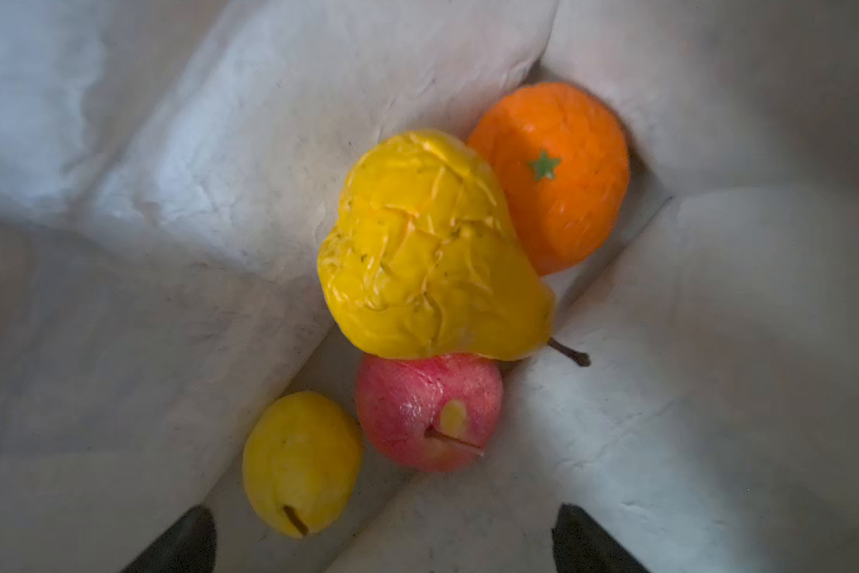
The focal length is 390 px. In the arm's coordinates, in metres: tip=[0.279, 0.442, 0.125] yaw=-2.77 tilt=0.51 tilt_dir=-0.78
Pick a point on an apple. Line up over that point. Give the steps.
Apple: at (429, 415)
Going straight down, the gripper lands at: (411, 445)
Offset right in the picture ~ 0.008 m
Offset up in the picture ~ 0.011 m
Picture right, in the arm's axes = (cos(yaw), sin(yaw)) = (cos(-2.77), sin(-2.77)) = (-0.932, -0.363)
Picture up, in the arm's axes = (-sin(yaw), cos(yaw)) = (0.363, -0.932)
Move = offset right * picture right + offset up * picture up = 0.008 * (-0.932, -0.363) + 0.011 * (0.363, -0.932) = (-0.003, -0.013) m
Goal = tip + move = (0.279, 0.442) + (-0.003, -0.013) = (0.276, 0.429) m
Distance to move = sqrt((-0.003)**2 + (-0.013)**2) = 0.013 m
Lined up to begin with (within 0.02 m)? 0.013 < 0.02, so yes
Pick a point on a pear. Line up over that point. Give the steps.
Pear: at (429, 252)
Going straight down, the gripper lands at: (411, 445)
Offset right in the picture ~ 0.011 m
Offset up in the picture ~ 0.063 m
Picture right, in the arm's axes = (cos(yaw), sin(yaw)) = (cos(-2.77), sin(-2.77)) = (-0.932, -0.363)
Picture up, in the arm's axes = (-sin(yaw), cos(yaw)) = (0.363, -0.932)
Move = offset right * picture right + offset up * picture up = 0.011 * (-0.932, -0.363) + 0.063 * (0.363, -0.932) = (0.013, -0.063) m
Goal = tip + move = (0.279, 0.442) + (0.013, -0.063) = (0.292, 0.379) m
Distance to move = sqrt(0.013**2 + (-0.063)**2) = 0.064 m
Lined up to begin with (within 0.02 m)? 0.064 >= 0.02, so no
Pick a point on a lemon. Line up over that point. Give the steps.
Lemon: at (302, 461)
Going straight down, the gripper lands at: (411, 445)
Offset right in the picture ~ -0.046 m
Offset up in the picture ~ -0.011 m
Picture right, in the arm's axes = (cos(yaw), sin(yaw)) = (cos(-2.77), sin(-2.77)) = (-0.932, -0.363)
Picture up, in the arm's axes = (-sin(yaw), cos(yaw)) = (0.363, -0.932)
Move = offset right * picture right + offset up * picture up = -0.046 * (-0.932, -0.363) + (-0.011) * (0.363, -0.932) = (0.039, 0.027) m
Goal = tip + move = (0.279, 0.442) + (0.039, 0.027) = (0.318, 0.469) m
Distance to move = sqrt(0.039**2 + 0.027**2) = 0.047 m
Lined up to begin with (within 0.02 m)? 0.047 >= 0.02, so no
